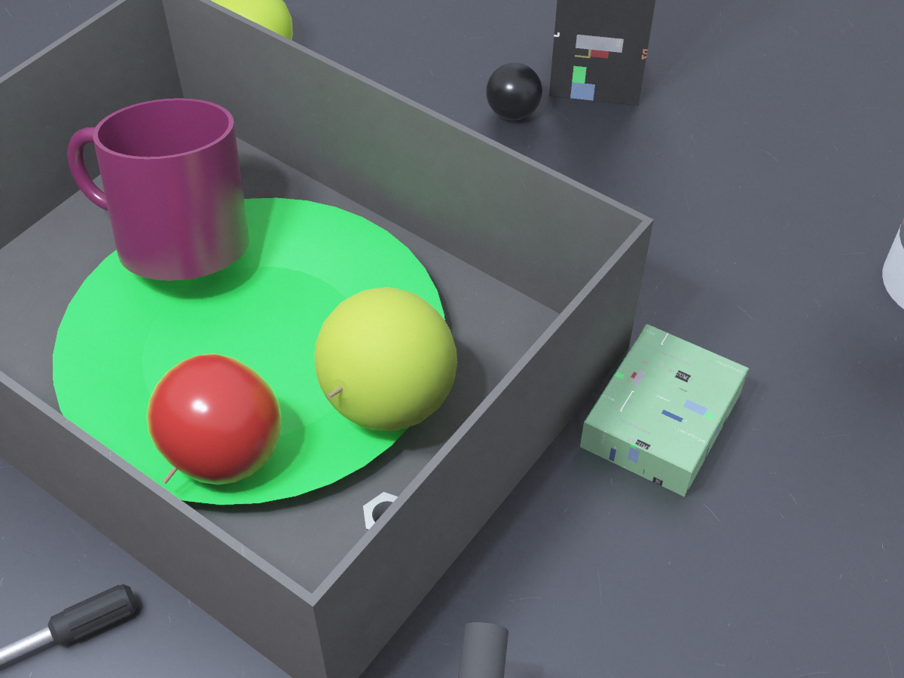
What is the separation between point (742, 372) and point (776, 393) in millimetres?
40

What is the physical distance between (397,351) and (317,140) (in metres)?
0.240

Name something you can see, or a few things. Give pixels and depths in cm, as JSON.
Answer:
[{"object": "screwdriver", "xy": [77, 621], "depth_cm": 63.5}, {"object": "ball", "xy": [514, 91], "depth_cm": 88.1}]

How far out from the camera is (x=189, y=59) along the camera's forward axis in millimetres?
866

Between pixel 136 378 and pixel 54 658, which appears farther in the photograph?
pixel 136 378

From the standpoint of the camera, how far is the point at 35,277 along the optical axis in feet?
2.649

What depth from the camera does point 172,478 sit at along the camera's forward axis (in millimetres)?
690

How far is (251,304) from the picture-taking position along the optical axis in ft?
2.584

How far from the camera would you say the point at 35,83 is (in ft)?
2.551

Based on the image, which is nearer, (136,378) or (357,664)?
(357,664)

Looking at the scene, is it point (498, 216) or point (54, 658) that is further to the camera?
point (498, 216)

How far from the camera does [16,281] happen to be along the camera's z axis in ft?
2.642

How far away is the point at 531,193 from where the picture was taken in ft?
2.380

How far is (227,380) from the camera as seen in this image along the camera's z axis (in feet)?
2.132

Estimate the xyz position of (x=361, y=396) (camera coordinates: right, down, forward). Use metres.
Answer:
(-0.051, 0.032, 0.662)

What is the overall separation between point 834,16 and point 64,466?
0.725 m

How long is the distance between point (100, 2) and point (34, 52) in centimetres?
7.9

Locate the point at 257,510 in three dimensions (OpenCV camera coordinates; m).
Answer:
(-0.114, 0.100, 0.695)
